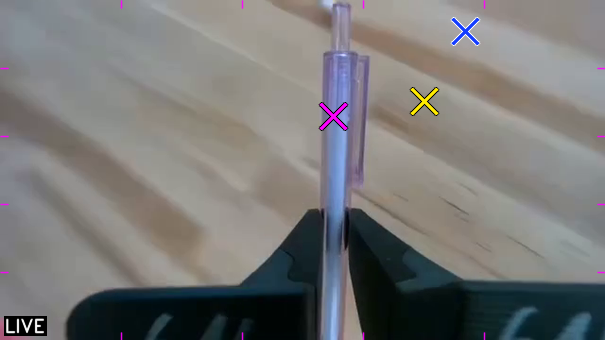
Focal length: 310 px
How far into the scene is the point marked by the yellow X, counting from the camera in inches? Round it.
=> 8
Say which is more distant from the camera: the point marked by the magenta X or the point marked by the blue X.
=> point marked by the blue X
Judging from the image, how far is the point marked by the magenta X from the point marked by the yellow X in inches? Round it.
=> 5
